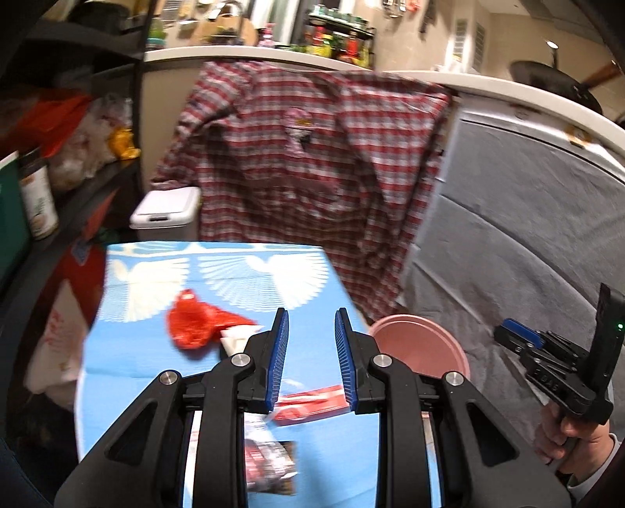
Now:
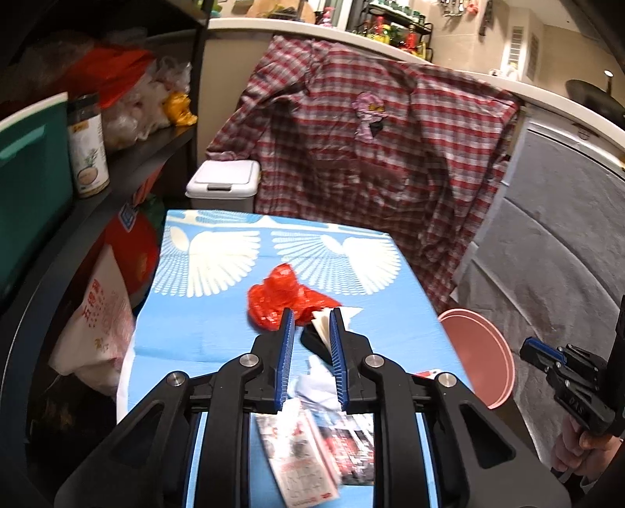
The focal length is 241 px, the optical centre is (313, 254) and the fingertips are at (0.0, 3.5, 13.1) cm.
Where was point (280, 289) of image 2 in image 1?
[184, 312]
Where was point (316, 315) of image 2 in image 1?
[226, 333]
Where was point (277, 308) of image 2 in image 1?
[185, 329]
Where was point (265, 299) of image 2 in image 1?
[175, 321]
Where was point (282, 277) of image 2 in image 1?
[185, 301]
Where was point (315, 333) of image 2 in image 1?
[223, 350]
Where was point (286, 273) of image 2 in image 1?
[188, 297]
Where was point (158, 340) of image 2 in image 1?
[102, 361]
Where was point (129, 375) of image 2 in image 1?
[82, 392]
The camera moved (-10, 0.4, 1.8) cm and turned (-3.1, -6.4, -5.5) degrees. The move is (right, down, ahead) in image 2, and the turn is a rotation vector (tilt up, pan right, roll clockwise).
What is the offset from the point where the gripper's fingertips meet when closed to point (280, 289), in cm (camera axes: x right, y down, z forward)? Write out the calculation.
Same point in image 1: (184, 312)
Lens distortion: too large to triangulate
Depth ≈ 27.0 cm
Right of the camera = (x - centre x) * depth / focal length = (280 - 313) * 27.0 / 241 = -3.7 cm
Down from the camera = (y - centre y) * depth / focal length = (289 - 254) * 27.0 / 241 = 3.9 cm
From the fingertips = (right, down, depth) - fingertips = (-3.7, 3.9, 27.0) - (0.0, 3.5, 13.1) = (-3.7, 0.4, 13.9) cm
Is that point where the fingertips would close? no
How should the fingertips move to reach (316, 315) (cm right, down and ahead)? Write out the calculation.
Same point in image 1: (226, 333)
Lens distortion: too large to triangulate
Depth ≈ 30.6 cm
Right of the camera ≈ 0.4 cm
Down from the camera ≈ 7.9 cm
From the fingertips = (right, down, depth) - fingertips = (0.4, 7.9, 30.6) - (0.0, 3.5, 13.1) = (0.4, 4.4, 17.5) cm
Is that point where the fingertips would close? no
